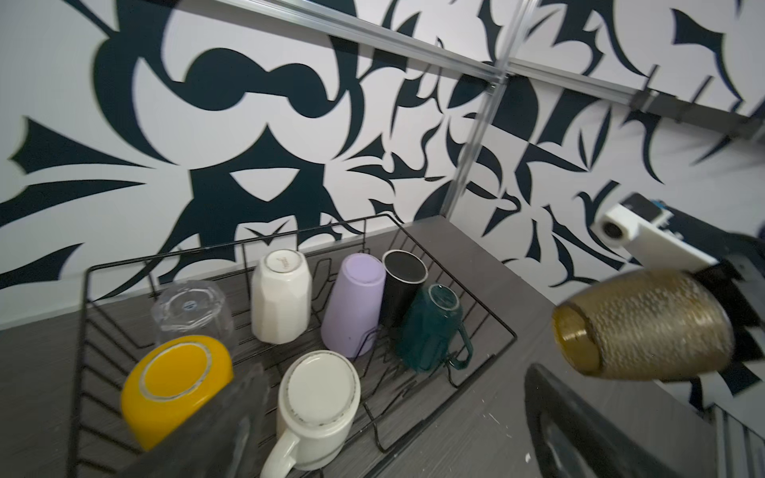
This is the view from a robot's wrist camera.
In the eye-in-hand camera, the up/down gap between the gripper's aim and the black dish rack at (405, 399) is 30.4 cm down.
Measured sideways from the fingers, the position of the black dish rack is 2.3 cm right.
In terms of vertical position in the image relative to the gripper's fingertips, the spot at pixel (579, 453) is further down.
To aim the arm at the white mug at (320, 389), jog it 7.1 cm left and 16.9 cm down.
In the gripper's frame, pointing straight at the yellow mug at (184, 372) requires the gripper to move down.
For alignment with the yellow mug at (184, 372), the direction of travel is left.
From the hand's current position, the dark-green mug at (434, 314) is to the right.
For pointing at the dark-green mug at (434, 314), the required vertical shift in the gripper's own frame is down.
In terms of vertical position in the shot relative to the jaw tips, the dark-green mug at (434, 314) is further up.
